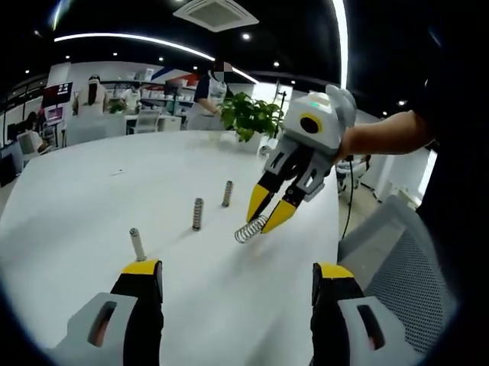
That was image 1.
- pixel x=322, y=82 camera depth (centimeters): 349
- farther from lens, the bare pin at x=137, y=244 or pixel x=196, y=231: pixel x=196, y=231
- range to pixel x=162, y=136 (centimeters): 93
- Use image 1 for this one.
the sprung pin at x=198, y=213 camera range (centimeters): 25
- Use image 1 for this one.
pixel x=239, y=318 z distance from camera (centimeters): 14
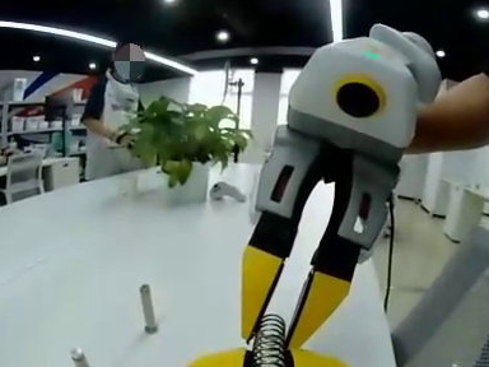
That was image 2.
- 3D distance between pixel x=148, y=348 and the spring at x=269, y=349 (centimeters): 19
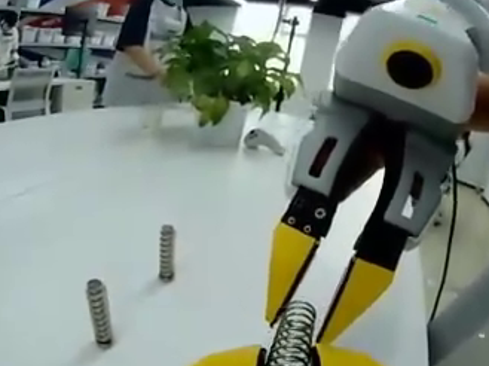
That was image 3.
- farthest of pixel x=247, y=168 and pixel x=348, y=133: pixel x=247, y=168
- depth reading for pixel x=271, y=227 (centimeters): 44
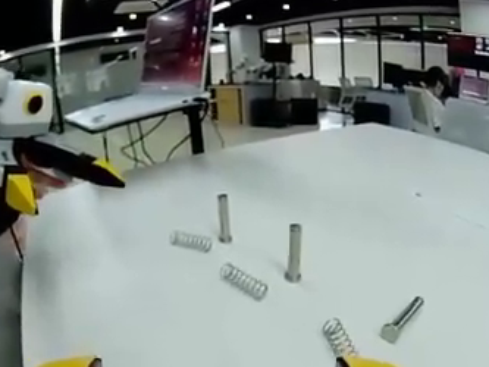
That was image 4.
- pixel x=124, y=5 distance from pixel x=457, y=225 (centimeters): 563
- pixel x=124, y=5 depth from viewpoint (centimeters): 444
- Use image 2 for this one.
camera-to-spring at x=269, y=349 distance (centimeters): 11
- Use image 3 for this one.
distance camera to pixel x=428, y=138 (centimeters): 15
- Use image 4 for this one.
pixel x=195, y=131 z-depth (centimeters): 86
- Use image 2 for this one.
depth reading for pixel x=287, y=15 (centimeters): 355
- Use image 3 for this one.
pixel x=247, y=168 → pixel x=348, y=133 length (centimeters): 53
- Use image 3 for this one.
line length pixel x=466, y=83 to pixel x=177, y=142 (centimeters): 77
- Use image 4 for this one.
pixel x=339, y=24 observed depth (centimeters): 551
